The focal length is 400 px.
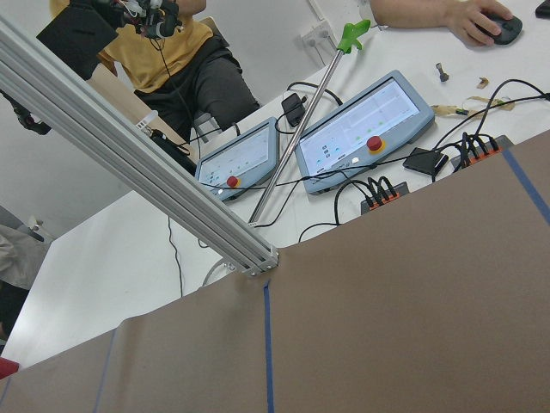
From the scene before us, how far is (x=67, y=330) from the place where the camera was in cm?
117.1

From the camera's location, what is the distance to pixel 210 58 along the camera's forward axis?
152.8 cm

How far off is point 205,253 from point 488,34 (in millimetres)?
790

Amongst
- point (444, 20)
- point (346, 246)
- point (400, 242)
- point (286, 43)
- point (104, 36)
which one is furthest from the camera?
point (286, 43)

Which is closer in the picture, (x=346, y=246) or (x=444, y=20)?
(x=346, y=246)

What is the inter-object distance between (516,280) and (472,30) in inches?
23.94

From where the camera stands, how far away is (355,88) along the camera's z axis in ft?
3.332

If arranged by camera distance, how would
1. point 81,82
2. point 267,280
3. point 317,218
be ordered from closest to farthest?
point 81,82, point 267,280, point 317,218

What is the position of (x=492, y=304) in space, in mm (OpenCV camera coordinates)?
(239, 109, 437)

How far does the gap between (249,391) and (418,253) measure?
30.2cm

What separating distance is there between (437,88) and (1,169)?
3.123m

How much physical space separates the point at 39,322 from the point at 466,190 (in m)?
1.362

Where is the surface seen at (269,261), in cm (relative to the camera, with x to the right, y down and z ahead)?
(-1.1, 9.3, 64.9)

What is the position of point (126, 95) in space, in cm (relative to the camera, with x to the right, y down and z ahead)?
(-43.8, -32.3, 116.6)

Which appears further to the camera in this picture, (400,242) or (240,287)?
(240,287)

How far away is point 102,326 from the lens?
1075mm

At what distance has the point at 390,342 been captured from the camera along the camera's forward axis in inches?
18.87

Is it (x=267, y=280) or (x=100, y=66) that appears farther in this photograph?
(x=100, y=66)

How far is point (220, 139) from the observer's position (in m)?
1.295

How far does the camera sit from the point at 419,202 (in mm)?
569

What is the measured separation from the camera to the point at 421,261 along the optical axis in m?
0.515

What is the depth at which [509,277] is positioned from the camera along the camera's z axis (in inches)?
17.42

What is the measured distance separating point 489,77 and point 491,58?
5.3 centimetres
